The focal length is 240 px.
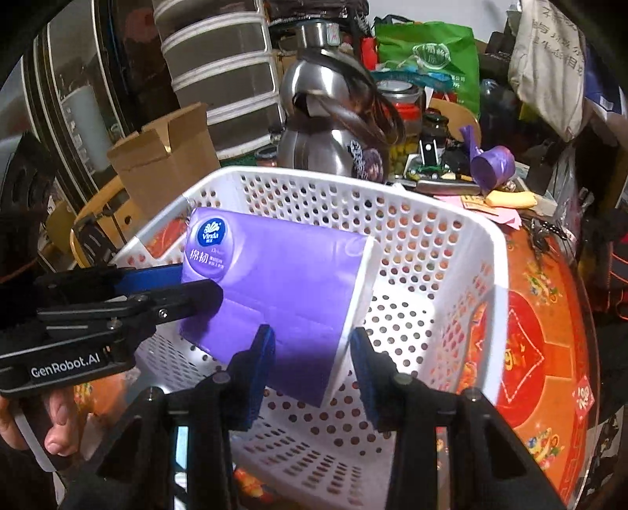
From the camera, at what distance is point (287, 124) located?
11.37 inches

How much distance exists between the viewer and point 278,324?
4.61 inches

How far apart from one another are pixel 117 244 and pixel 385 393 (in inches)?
22.02

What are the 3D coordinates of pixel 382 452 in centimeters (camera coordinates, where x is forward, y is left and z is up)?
(15.2, -5.9, -15.4)

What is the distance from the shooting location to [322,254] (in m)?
0.107

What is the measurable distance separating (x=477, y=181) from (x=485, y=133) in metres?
0.614

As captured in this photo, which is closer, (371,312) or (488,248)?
(488,248)

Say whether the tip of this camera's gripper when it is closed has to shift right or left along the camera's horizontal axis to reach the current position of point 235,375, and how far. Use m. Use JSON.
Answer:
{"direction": "left", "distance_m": 0.029}

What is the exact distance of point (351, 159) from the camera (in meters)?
0.266

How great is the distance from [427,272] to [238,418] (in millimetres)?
213

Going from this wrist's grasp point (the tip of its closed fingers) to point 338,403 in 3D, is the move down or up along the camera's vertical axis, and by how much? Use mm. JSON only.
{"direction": "down", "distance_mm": 82}

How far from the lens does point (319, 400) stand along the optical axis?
0.379ft

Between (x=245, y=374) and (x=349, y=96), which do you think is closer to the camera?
(x=245, y=374)

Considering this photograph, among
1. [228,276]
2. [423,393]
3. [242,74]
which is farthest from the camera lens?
[242,74]

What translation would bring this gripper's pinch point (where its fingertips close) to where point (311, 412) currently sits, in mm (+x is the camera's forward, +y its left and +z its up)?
(56, 2, -91)

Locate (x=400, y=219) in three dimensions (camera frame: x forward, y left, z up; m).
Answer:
(0.201, -0.079, 0.043)

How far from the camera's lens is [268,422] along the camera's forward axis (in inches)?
7.11

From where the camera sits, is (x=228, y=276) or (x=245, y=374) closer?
(x=245, y=374)

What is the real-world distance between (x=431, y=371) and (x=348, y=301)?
135 millimetres

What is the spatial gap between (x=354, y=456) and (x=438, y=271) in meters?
0.185

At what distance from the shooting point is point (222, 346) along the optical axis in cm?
13.2

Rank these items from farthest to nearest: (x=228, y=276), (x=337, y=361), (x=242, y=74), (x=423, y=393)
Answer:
(x=242, y=74) > (x=228, y=276) > (x=337, y=361) > (x=423, y=393)

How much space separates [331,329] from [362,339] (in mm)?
15

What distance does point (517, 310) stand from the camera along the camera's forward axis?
0.725 ft

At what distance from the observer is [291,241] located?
4.42 inches

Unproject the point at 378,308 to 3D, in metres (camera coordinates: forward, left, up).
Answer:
(0.245, -0.070, -0.042)

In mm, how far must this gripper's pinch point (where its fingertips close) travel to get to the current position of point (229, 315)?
49
